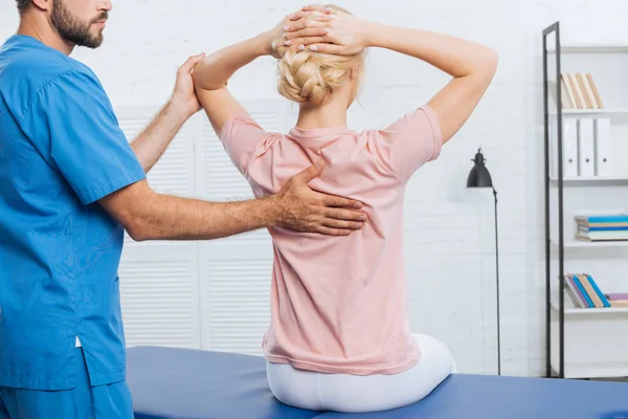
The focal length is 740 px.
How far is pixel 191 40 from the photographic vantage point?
4102 mm

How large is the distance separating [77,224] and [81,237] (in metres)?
0.02

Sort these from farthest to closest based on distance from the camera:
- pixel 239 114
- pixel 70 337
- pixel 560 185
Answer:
pixel 560 185 → pixel 239 114 → pixel 70 337

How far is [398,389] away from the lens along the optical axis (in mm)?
1560

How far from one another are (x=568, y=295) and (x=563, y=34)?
1.42m

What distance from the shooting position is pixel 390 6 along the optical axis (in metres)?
4.00

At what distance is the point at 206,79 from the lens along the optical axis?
1798mm

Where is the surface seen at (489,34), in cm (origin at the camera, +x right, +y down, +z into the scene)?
(95, -95, 400)

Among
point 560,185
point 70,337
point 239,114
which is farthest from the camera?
point 560,185

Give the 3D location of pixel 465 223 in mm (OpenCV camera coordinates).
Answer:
(828, 77, 4039)

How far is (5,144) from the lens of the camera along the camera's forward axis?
4.22 feet

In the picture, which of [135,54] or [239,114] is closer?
[239,114]

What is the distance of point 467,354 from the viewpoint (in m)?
4.09

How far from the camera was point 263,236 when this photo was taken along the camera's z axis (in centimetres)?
393

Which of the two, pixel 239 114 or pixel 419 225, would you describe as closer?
pixel 239 114

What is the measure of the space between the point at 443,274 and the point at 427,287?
0.11 metres

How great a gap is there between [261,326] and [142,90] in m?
1.47

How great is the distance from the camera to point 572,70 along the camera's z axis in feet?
13.2

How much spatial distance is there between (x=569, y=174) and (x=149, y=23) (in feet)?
7.91

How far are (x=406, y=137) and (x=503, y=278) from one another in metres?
2.79

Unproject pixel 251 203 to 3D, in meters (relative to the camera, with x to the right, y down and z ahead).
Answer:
(-0.13, -0.01, 1.49)

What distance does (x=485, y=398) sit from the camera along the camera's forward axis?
5.40 ft
